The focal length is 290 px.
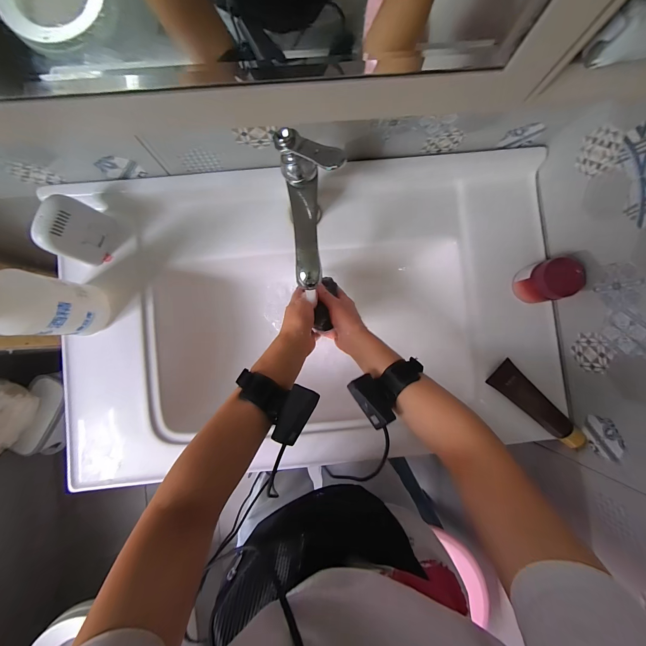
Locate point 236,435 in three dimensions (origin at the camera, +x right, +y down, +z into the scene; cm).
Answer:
(-9.5, 12.3, 31.7)

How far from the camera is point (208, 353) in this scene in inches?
20.99

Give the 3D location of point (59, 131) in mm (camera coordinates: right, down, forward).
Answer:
(-320, -233, 350)

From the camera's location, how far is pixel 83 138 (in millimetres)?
364

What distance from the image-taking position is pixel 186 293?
0.511 metres

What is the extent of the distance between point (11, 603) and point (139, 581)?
5.119 feet

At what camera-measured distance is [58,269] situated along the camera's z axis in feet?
1.509

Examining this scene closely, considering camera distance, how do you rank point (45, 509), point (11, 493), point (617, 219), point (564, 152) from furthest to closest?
point (45, 509), point (11, 493), point (564, 152), point (617, 219)

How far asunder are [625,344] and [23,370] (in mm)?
1482

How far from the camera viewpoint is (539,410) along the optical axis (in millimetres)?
445

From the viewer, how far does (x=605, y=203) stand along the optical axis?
381mm

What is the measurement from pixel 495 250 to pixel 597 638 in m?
0.458

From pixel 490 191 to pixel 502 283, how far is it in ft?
0.519

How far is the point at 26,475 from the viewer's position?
3.542ft

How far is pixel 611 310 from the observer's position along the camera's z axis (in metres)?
0.384

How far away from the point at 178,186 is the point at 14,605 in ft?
5.513

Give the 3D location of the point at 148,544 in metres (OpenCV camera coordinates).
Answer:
(-0.147, 0.186, 0.242)

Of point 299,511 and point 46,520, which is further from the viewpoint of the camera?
point 46,520

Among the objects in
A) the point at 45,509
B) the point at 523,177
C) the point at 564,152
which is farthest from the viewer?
the point at 45,509

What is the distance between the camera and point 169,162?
41.4cm

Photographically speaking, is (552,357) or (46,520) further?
(46,520)

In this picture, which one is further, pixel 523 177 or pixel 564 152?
pixel 523 177

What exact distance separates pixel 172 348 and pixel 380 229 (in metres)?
0.412
